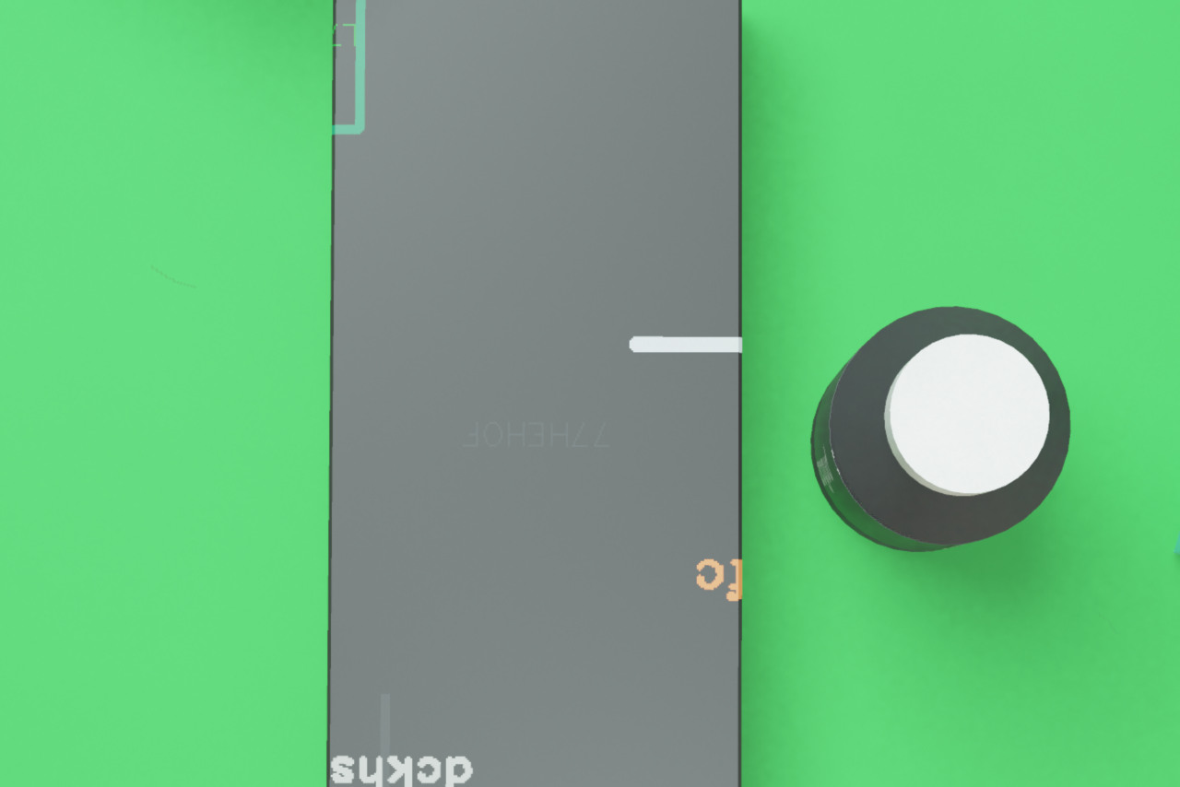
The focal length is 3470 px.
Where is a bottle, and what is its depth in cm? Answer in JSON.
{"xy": [941, 430], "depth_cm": 65.5}
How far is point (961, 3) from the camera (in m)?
0.77
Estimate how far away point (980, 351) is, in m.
0.66
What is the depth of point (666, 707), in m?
0.72
